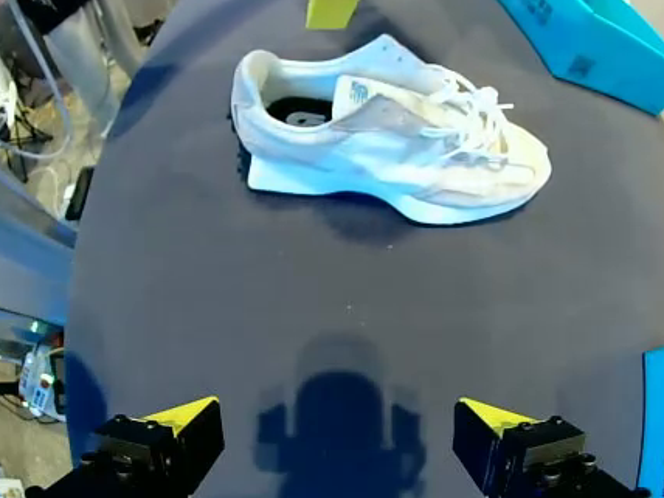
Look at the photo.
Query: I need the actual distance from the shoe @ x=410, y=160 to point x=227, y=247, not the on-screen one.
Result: 17.3 centimetres
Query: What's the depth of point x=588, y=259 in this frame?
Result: 26.8 centimetres
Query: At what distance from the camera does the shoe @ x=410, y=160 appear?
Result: 23.7 centimetres
